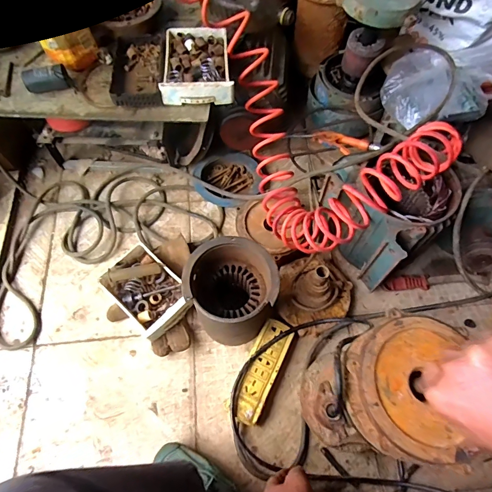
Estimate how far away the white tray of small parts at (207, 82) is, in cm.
71.2
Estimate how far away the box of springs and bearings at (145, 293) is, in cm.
74.3
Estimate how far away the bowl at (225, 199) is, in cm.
87.2
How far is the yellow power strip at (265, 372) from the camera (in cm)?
68.8
